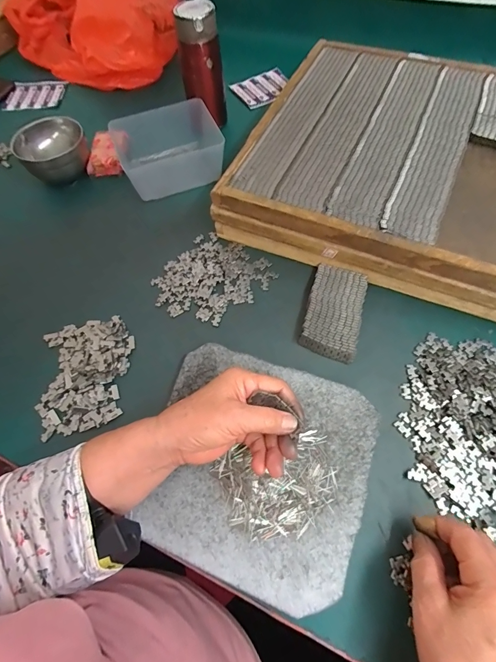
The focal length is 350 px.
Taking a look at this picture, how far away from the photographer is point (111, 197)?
57.5 cm

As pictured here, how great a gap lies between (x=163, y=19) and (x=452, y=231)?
0.649 metres

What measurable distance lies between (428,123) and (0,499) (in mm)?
646

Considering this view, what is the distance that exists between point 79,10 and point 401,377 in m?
0.867

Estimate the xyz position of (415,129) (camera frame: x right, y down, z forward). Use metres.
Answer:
(0.226, -0.271, 0.473)

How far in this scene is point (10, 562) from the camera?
0.886ft

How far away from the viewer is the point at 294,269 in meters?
0.471

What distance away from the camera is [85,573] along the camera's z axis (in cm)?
26.3

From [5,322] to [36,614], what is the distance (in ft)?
1.326

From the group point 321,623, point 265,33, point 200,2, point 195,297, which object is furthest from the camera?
point 265,33

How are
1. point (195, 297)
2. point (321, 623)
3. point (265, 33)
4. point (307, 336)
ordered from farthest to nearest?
point (265, 33), point (195, 297), point (307, 336), point (321, 623)

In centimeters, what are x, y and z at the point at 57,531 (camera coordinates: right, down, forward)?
(-15.0, 15.8, 27.1)

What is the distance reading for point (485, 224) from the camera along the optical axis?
1.334ft

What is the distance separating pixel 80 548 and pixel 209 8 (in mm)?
671

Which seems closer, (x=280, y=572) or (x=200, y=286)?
(x=280, y=572)

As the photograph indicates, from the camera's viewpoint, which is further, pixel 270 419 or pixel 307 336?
pixel 307 336

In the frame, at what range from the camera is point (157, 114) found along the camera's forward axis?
1.858 feet

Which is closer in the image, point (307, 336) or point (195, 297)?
point (307, 336)

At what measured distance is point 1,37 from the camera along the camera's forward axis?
807mm

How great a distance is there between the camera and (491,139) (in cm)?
46.6

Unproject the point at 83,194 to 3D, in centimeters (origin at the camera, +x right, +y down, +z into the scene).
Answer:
(-27.7, -23.0, 58.5)

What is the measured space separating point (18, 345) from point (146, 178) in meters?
0.315

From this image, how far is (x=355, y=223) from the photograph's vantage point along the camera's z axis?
1.302 ft
